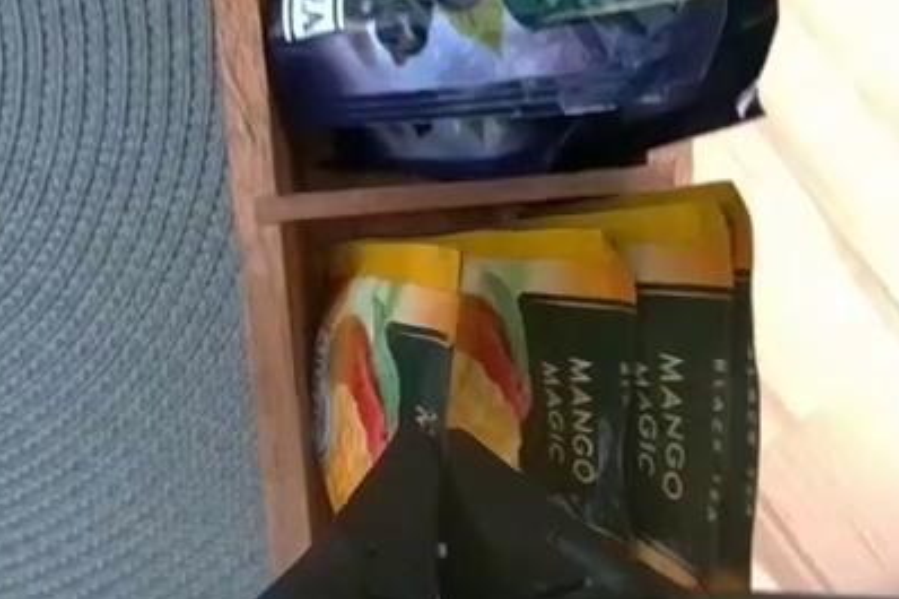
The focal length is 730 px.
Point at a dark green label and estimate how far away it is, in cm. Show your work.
Position in the image: (579, 328)
Edges: (527, 417), (624, 417)
Apparent span = 624 - 527 = 97 px
Real span: about 1.6 cm
Distance = focal length * real span / apparent span = 730 * 1.6 / 97 = 12.0 cm
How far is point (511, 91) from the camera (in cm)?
10.2
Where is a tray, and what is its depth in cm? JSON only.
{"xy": [303, 206], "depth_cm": 12.4}
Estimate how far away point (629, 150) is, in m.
0.105
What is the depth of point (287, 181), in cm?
12.8
